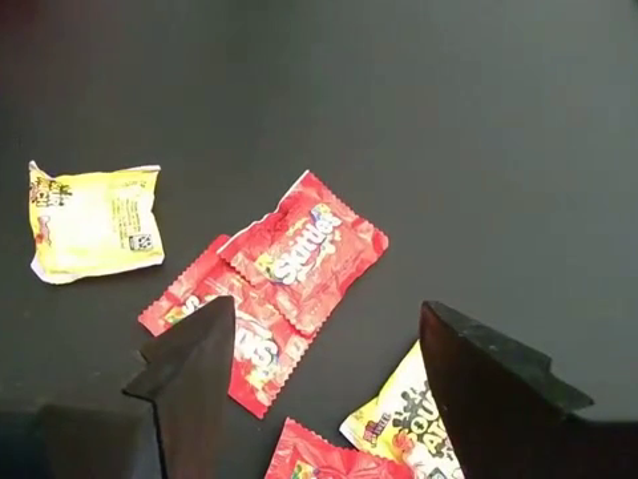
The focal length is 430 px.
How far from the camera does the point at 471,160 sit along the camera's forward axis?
1.031ft

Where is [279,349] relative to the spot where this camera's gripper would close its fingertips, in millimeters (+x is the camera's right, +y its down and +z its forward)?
(-26, 41, 125)

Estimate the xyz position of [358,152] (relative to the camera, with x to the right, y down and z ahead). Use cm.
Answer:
(2.7, -6.0, 30.2)

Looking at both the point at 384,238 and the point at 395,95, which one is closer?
the point at 384,238

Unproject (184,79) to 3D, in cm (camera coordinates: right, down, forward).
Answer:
(-9.8, -11.6, 30.6)

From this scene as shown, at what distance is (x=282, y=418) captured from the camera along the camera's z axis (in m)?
0.224

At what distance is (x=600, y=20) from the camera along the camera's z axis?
404mm

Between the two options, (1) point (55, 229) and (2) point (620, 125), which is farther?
(2) point (620, 125)

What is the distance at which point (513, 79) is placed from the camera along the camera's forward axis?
0.356 meters

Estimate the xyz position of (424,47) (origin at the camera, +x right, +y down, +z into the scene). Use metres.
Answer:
(0.085, -0.157, 0.356)

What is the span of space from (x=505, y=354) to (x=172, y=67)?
30.8cm

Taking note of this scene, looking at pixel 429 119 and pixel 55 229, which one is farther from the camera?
pixel 429 119

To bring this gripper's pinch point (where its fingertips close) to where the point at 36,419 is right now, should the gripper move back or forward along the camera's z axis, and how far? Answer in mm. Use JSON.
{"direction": "back", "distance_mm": 74}

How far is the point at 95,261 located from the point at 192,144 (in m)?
0.100

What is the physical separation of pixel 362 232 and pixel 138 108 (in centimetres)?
17.4

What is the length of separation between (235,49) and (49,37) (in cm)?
13.6

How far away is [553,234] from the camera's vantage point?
0.298 m

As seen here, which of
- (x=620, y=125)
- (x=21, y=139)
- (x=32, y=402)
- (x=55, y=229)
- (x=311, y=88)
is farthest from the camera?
(x=620, y=125)

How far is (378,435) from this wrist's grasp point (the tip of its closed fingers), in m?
0.141

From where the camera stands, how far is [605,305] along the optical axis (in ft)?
0.922

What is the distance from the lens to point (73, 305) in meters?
0.230

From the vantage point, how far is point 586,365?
0.860ft

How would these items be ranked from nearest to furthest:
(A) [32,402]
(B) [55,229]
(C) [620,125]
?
(A) [32,402]
(B) [55,229]
(C) [620,125]

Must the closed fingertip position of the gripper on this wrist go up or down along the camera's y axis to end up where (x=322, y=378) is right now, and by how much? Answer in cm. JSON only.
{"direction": "down", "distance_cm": 5.7}

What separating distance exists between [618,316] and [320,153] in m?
0.216

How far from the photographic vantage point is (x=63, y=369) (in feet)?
0.708

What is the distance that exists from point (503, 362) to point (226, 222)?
21.3 cm
